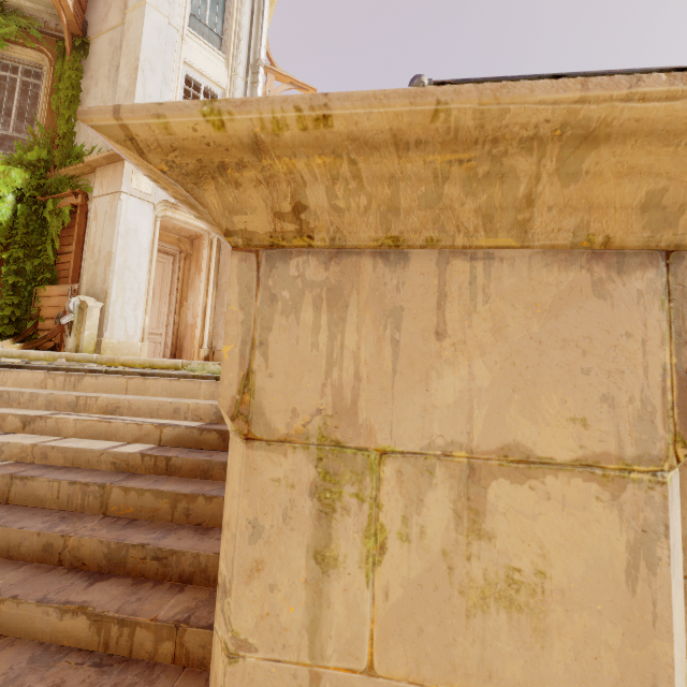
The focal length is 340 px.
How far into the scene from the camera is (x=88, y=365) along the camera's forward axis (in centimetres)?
536

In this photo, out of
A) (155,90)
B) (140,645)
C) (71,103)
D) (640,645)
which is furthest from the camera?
(71,103)

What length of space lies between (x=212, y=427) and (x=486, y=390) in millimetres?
2686

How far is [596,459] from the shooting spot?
79 centimetres

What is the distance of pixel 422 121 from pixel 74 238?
10069 mm

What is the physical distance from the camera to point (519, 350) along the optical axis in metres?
0.84

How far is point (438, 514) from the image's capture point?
82 cm

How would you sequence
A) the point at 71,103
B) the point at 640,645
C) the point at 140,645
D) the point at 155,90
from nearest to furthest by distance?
the point at 640,645 < the point at 140,645 < the point at 155,90 < the point at 71,103

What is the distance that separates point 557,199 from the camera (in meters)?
0.80

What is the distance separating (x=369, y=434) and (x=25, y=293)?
10.9 m

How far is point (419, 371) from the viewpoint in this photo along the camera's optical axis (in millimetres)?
864

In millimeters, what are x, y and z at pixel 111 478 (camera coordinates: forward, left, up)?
(2521, 1706, -989)

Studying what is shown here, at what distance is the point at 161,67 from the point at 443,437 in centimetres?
1121

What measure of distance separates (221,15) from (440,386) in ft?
46.1

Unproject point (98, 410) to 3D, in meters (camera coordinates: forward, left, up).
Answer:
(3.41, 2.44, -0.67)

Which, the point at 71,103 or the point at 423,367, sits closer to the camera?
the point at 423,367

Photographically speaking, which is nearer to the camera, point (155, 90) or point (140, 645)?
point (140, 645)

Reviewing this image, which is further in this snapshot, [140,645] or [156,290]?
[156,290]

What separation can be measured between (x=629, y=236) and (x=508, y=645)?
38.9 inches

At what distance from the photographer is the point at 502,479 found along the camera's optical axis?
2.67ft

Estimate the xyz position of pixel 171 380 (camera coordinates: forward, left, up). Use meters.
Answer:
(3.66, 1.84, -0.40)

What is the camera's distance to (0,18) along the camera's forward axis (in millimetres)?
8625

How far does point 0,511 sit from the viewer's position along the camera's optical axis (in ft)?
7.65
